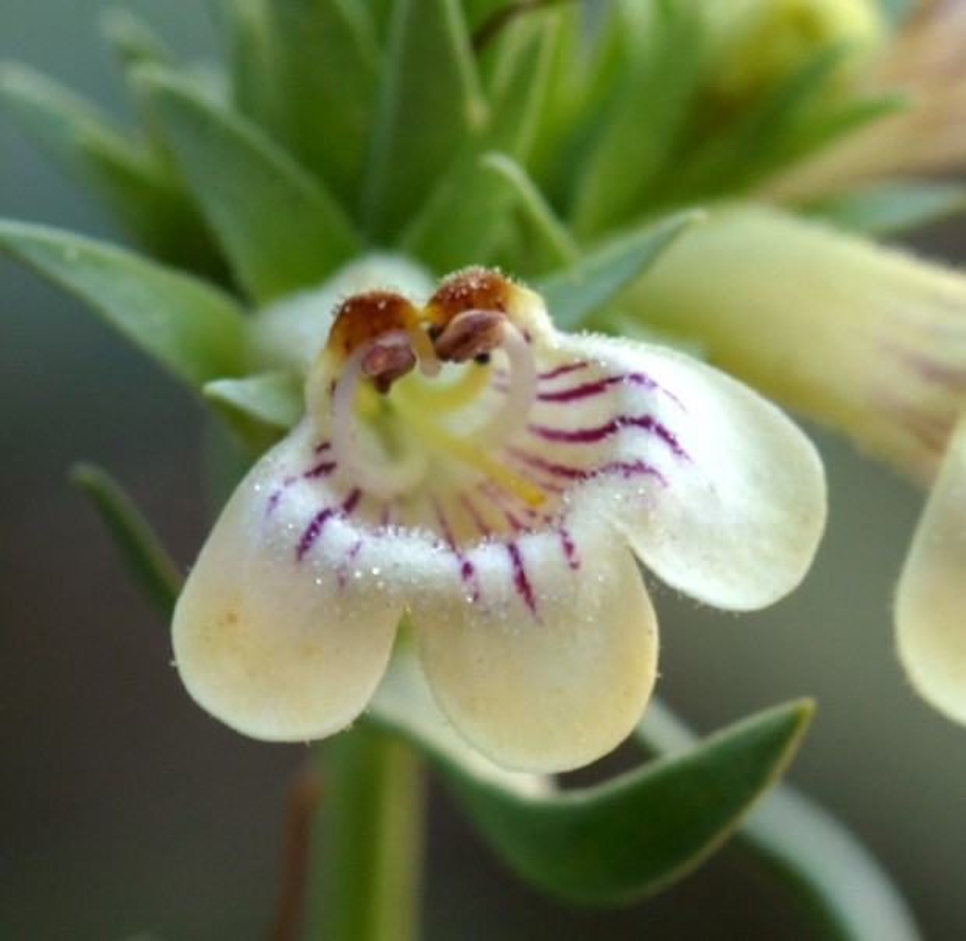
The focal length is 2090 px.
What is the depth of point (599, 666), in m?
0.033
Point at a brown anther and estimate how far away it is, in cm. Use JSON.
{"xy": [471, 335], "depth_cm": 3.6}
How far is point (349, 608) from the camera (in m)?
0.033
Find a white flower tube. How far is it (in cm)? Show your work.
Pixel: (496, 532)
Endpoints: (173, 625), (809, 443)
Span in the image = √((809 − 173)² + (625 − 443)²) = 662 px
Actual span ≈ 1.1 cm
Distance = focal length × actual span ÷ span in the image = 2090 × 1.1 ÷ 662 = 3.5 cm
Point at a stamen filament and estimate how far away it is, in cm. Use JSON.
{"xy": [351, 455], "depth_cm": 3.5}
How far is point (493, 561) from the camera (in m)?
0.033
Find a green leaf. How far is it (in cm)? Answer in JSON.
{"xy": [603, 815], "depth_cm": 3.7}
